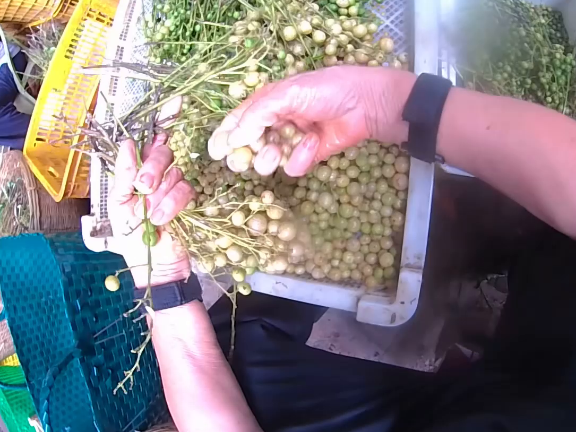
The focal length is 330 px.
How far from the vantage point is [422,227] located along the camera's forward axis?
0.310 m

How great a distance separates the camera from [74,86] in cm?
87.0

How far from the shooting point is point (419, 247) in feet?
1.026

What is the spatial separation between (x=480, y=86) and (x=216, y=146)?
1.344 feet

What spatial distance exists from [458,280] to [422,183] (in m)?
0.405

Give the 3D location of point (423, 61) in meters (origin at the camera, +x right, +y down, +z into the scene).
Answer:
(0.133, -0.161, 0.288)

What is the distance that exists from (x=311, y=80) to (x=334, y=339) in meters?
0.642

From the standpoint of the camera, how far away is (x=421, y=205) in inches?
12.08

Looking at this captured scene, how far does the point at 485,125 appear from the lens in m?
0.178

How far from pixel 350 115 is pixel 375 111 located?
0.020 metres

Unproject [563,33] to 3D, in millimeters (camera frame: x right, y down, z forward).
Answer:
(464, -340, 348)

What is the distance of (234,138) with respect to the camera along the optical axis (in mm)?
237

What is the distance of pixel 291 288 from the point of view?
1.235 ft

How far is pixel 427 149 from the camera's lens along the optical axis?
21.8 centimetres

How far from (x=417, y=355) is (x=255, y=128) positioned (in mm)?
625

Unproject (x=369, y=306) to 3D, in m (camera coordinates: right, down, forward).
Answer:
(0.081, 0.092, 0.314)

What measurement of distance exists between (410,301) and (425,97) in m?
0.195

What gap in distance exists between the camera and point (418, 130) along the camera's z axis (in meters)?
0.212
